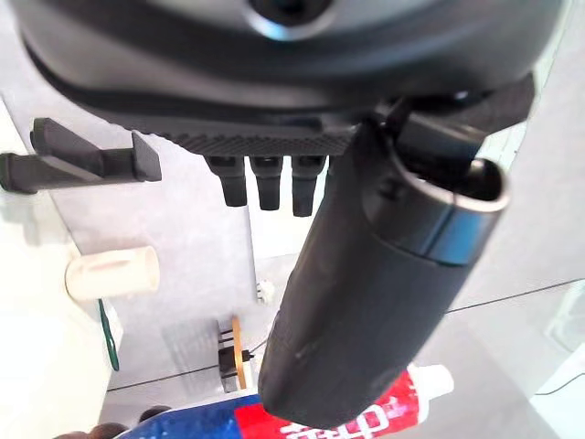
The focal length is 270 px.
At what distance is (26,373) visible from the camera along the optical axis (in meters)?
0.36

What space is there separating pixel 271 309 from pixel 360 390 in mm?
760

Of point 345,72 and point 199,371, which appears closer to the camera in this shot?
point 345,72

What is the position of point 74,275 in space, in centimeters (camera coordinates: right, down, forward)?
(-37.4, 7.9, 46.8)

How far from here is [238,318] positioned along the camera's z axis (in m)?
0.78

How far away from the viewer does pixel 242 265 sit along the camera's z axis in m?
0.68

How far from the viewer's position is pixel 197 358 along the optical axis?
0.84 m

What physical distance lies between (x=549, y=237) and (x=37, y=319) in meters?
1.23

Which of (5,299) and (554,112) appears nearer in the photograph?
(5,299)

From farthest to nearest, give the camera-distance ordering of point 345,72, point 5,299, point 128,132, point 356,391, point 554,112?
1. point 554,112
2. point 128,132
3. point 5,299
4. point 356,391
5. point 345,72

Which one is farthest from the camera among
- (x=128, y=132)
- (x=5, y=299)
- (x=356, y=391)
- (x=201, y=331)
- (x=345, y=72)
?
(x=201, y=331)

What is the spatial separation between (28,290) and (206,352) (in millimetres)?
532

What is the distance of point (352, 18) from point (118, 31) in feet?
0.11

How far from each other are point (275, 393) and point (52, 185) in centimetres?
46.5

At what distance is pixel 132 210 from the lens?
51.8cm

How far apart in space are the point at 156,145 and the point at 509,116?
20.21 inches

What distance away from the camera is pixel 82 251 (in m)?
0.53

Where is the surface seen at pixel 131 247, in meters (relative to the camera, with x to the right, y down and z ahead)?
(-0.330, 0.036, 0.558)

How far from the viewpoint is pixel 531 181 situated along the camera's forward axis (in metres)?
0.68

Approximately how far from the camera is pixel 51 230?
46.7 cm

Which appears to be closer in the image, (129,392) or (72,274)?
(72,274)

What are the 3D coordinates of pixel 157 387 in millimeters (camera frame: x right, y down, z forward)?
(-425, 492, 858)

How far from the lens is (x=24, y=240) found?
0.40 m
